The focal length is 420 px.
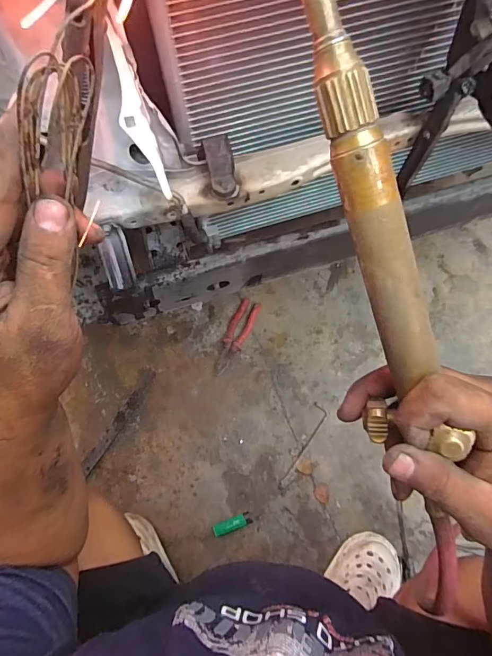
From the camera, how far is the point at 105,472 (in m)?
0.871

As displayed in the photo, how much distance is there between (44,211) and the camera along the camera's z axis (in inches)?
8.02

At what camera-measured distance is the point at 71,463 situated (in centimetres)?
33.8

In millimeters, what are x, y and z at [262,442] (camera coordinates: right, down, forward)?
(35, 249, 904)

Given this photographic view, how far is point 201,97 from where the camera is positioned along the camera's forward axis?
48.0 cm

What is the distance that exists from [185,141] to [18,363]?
407 millimetres

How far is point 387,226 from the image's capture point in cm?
21.1

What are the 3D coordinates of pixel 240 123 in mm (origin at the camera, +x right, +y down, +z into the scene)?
(-7, -255, 517)

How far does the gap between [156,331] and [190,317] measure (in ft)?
0.287

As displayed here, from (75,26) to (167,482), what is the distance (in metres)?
0.825

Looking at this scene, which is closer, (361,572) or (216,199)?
(216,199)

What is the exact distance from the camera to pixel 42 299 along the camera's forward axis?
20.2 centimetres

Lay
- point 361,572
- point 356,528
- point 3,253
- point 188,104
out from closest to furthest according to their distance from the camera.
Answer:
point 3,253
point 188,104
point 361,572
point 356,528

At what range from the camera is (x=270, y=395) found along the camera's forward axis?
36.72 inches

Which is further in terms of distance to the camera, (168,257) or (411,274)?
(168,257)

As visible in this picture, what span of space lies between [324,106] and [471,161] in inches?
24.69

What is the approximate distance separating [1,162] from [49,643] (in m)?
0.291

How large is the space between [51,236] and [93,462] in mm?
777

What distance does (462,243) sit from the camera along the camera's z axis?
40.10 inches

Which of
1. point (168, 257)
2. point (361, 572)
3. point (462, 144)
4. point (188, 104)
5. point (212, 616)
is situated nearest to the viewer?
point (212, 616)

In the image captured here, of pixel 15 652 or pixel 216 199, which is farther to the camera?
pixel 216 199

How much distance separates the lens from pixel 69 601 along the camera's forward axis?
336 millimetres

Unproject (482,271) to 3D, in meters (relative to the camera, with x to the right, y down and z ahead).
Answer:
(0.570, -0.137, 1.001)
